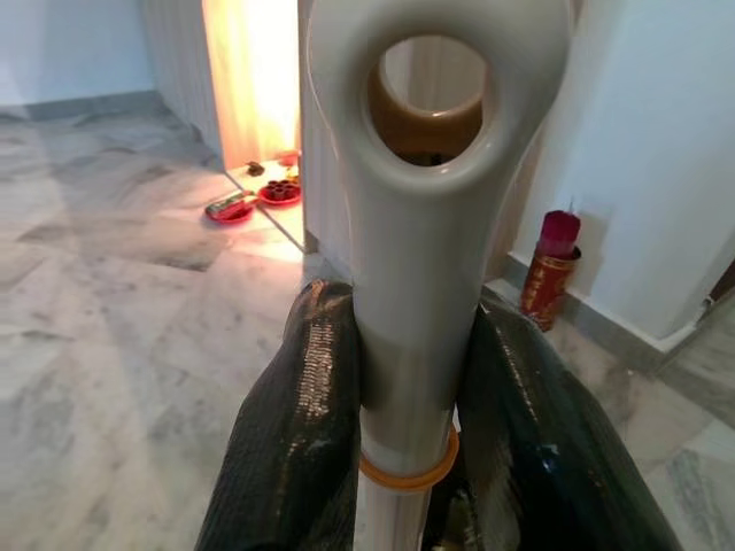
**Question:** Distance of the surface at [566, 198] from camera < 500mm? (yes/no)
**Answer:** No.

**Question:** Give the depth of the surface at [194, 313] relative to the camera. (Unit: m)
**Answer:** 1.142m.

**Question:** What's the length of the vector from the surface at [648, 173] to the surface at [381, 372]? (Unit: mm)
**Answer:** 1026mm.

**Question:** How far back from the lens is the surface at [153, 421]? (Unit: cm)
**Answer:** 90.5cm.

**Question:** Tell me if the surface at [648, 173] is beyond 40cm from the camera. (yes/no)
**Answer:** Yes.

